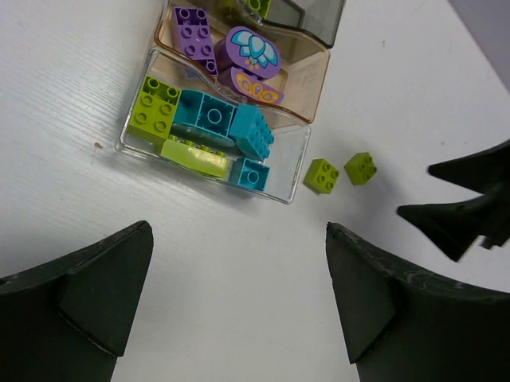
<question>The gripper won't move. Which way, right or left in this image, does the adjoining amber tray at (x=305, y=57) have to travel to get in line with it?</question>
<answer>Left.</answer>
<question>Gripper stays still; the lime-green lego at (x=321, y=177) moves. Left or right in the image to align?</question>
<answer>Left.</answer>
<question>In this photo, would you say the adjoining amber tray at (x=305, y=57) is down or up from the lime-green lego at (x=321, y=177)?</question>
<answer>Up.</answer>
